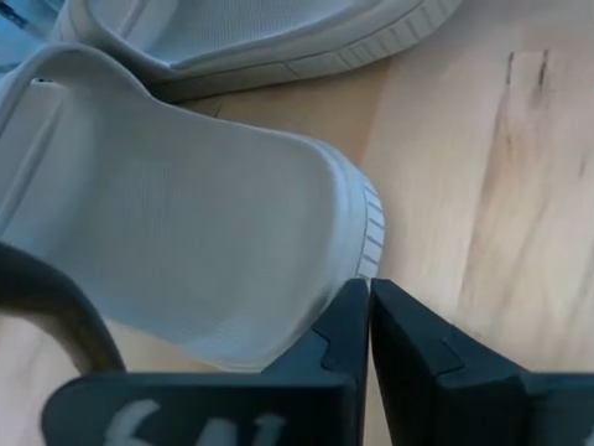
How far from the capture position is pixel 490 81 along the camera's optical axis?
0.130 meters

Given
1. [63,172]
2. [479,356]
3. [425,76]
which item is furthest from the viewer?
[63,172]

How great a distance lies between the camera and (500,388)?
3.8cm

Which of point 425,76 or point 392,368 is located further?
point 425,76

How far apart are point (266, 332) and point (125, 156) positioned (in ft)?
0.335

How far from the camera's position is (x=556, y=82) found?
119mm

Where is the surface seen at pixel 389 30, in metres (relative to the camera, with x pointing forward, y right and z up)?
(0.136, 0.032, 0.067)

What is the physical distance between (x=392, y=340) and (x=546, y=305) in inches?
2.05

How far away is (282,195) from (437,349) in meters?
0.069

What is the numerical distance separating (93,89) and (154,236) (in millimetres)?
82

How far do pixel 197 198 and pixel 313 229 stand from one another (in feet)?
0.166

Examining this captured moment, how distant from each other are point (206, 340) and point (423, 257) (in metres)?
0.071

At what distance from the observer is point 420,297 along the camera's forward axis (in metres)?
0.118

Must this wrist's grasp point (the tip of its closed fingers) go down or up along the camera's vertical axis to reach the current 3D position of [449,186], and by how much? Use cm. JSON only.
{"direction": "up", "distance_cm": 3.2}

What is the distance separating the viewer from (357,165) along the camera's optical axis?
0.147m

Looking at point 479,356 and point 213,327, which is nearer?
point 479,356

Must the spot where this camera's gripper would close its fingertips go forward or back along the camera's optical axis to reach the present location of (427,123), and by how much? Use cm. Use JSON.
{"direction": "forward", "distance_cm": 3.0}

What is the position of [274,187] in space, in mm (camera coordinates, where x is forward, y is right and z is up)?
(123, -7, 11)

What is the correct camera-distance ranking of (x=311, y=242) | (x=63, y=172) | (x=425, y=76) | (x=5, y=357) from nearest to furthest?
1. (x=311, y=242)
2. (x=425, y=76)
3. (x=63, y=172)
4. (x=5, y=357)

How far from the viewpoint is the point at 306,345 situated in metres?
0.068

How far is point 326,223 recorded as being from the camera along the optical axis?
10.9cm

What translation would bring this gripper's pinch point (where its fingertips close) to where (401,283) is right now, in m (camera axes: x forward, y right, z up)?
(0.015, 0.013, 0.001)

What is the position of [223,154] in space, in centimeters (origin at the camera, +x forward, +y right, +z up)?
(14.1, -2.5, 2.4)

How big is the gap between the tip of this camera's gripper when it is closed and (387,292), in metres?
0.016

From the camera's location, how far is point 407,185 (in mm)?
133

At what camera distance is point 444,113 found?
13.6 cm

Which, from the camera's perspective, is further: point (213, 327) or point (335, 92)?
point (335, 92)
